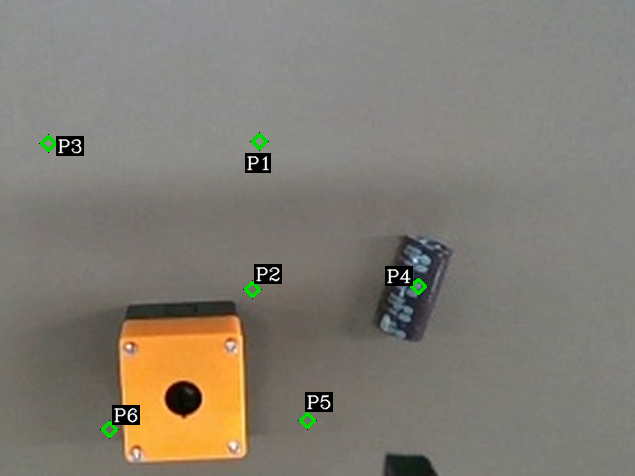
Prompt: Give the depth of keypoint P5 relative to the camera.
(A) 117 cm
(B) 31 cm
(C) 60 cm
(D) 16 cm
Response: C

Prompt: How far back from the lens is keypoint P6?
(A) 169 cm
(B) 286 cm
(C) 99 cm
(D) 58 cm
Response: D

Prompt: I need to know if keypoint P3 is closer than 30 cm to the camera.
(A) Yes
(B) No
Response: B

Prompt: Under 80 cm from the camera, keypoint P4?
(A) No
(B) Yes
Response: B

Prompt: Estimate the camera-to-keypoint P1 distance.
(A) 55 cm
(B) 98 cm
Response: A

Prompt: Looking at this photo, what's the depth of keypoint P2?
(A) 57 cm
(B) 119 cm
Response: A

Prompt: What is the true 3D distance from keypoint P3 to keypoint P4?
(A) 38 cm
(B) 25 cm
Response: B

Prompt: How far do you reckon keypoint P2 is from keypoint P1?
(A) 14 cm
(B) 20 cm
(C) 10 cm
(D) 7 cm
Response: C

